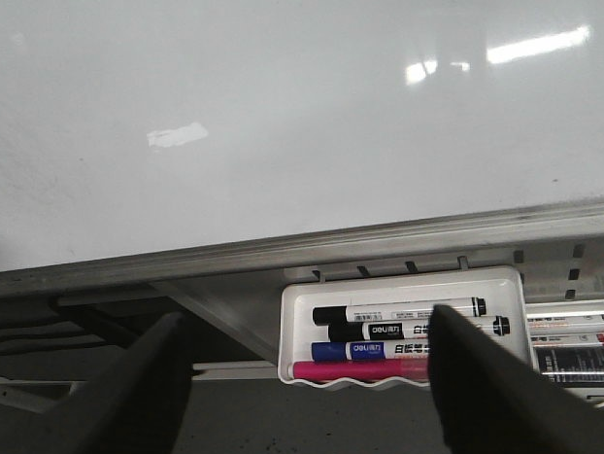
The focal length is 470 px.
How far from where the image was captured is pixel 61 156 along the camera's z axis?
31.2 cm

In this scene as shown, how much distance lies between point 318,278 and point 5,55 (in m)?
0.284

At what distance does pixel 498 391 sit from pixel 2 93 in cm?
33.9

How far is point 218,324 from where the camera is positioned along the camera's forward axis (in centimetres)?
52.3

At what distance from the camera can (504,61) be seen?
216 millimetres

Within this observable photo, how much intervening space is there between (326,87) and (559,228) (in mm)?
135

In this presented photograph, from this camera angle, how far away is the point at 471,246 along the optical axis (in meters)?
0.250

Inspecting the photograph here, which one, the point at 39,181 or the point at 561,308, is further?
the point at 561,308

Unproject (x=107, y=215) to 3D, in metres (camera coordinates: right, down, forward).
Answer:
(-0.130, -0.008, 0.319)

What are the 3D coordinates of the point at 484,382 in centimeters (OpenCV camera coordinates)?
(3.1, 2.6, 8.2)

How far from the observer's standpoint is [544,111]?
0.219m

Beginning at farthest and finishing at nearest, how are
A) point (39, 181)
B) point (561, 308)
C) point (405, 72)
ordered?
point (561, 308) > point (39, 181) > point (405, 72)

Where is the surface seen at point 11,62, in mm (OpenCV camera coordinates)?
(-180, -102, 296)

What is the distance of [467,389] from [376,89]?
17.9cm

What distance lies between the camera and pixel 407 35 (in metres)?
0.224

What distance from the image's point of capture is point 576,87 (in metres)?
0.212

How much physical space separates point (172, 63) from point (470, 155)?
16.8 centimetres

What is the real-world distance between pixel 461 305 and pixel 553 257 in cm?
7.7

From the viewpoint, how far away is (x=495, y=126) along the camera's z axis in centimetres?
22.8

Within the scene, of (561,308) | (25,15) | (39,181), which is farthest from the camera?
(561,308)

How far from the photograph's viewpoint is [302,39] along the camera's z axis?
23.9cm

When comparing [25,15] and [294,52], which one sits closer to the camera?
[294,52]
